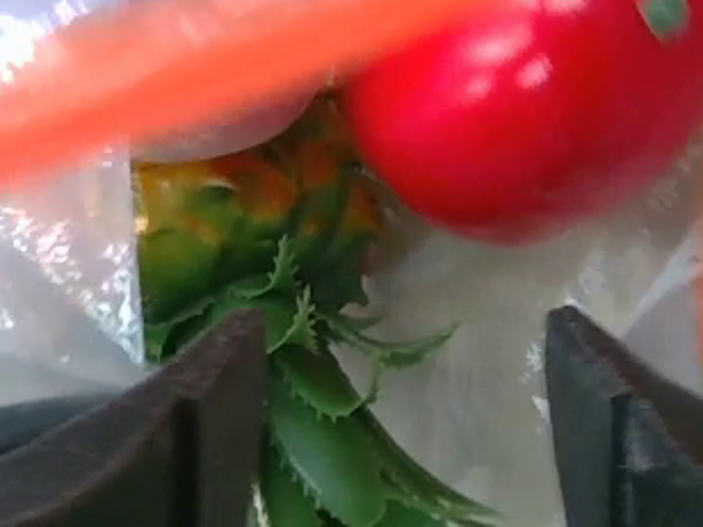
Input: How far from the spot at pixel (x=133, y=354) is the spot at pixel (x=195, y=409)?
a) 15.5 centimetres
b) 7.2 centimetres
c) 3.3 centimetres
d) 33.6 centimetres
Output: c
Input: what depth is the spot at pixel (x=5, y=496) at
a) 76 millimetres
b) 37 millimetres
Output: a
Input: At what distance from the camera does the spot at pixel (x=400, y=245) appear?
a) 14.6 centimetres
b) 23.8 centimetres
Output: b
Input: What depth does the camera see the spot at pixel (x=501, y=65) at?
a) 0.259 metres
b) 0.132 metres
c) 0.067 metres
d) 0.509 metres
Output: b
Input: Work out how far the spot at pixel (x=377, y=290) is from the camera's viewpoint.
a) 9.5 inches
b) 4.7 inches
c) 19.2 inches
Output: a
